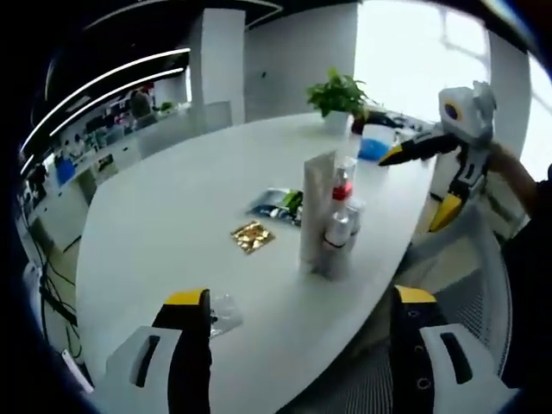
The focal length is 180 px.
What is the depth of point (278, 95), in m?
2.584
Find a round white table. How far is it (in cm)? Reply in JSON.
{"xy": [172, 207], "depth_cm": 40.3}
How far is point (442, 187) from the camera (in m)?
1.615
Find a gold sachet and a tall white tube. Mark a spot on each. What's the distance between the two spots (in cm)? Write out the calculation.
Gold sachet: pixel (251, 236), depth: about 33.9 cm
Tall white tube: pixel (316, 207), depth: about 19.4 cm
Offset in the image plane: about 11.6 cm
Depth offset = 33.9 - 19.4 = 14.5 cm
Distance = sqrt(offset in the image plane^2 + depth offset^2) = sqrt(11.6^2 + 14.5^2) = 18.6 cm
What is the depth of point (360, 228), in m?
0.358
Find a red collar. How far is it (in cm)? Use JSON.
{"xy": [344, 185], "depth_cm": 23.1}
